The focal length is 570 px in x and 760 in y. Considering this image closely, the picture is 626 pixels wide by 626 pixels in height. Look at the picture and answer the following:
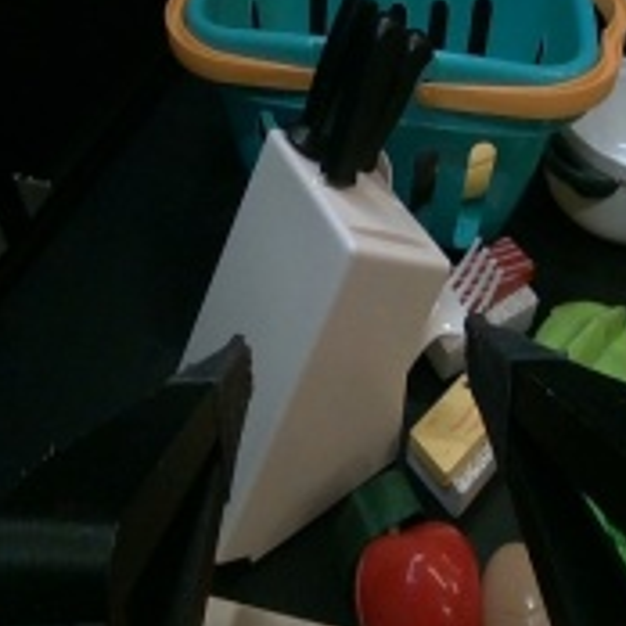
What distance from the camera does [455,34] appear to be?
393mm

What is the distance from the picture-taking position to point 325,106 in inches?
8.82

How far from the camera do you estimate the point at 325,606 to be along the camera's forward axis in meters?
0.257

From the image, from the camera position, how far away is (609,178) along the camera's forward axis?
32.7 centimetres

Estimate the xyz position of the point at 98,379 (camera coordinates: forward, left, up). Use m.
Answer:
(0.324, 0.121, -0.028)

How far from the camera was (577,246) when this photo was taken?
0.363m

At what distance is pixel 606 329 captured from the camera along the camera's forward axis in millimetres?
295

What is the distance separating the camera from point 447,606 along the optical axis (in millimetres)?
216

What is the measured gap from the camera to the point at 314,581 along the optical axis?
10.33 inches

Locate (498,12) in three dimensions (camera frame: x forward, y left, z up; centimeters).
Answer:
(37.3, -12.7, 15.5)

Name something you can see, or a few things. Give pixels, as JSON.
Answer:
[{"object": "red tomato", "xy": [419, 588]}, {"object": "white knife block", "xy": [329, 321]}]
